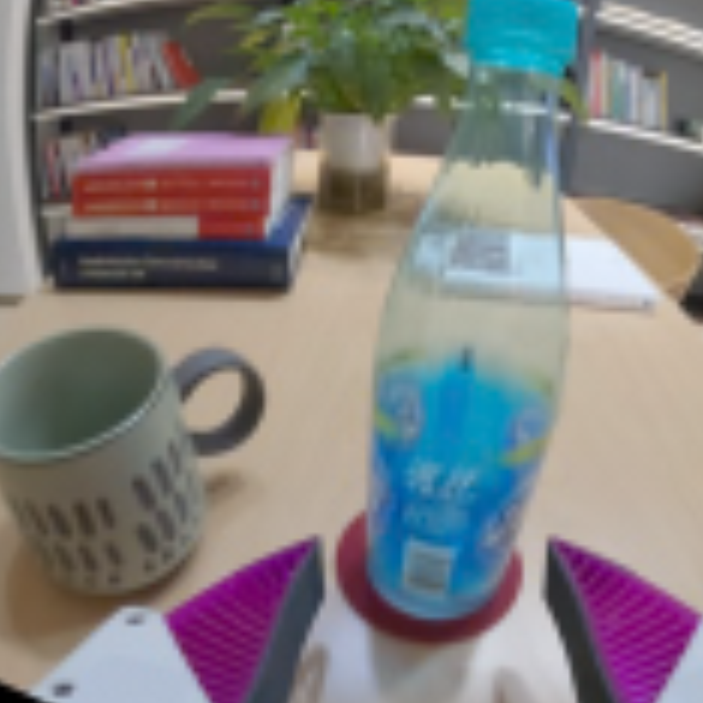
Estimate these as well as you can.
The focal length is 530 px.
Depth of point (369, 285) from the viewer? About 0.494 m
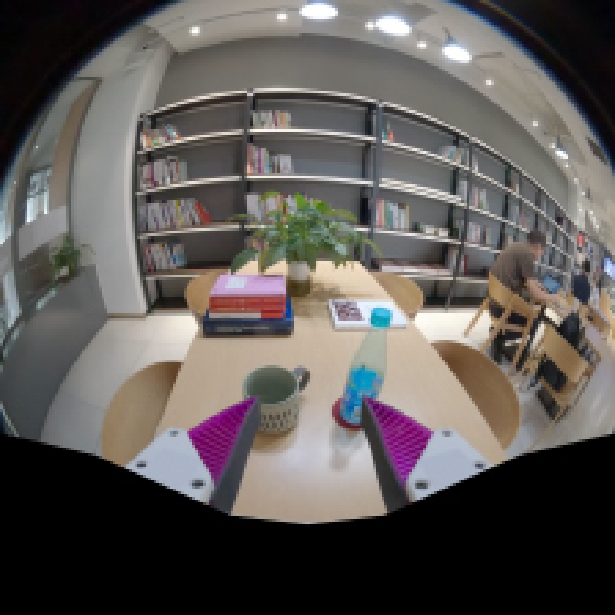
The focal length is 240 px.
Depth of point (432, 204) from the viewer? About 2.123 m
